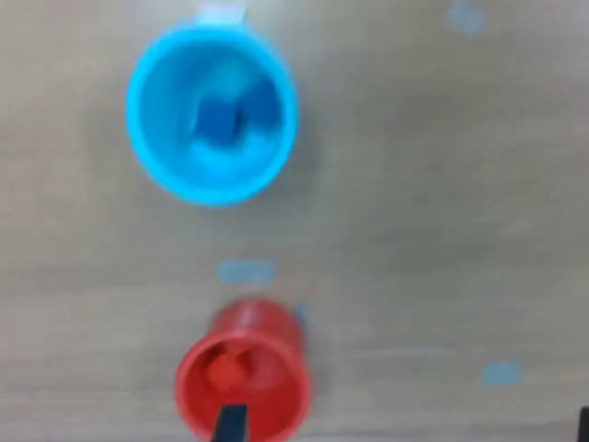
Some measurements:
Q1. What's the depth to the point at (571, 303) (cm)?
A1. 42.8 centimetres

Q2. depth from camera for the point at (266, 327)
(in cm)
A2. 38.0 centimetres

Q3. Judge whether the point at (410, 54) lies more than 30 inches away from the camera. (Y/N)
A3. N

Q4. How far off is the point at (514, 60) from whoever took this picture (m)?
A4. 0.372 metres

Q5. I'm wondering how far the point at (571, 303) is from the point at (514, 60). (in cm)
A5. 18.7 centimetres

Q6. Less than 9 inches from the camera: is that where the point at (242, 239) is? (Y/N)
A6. N

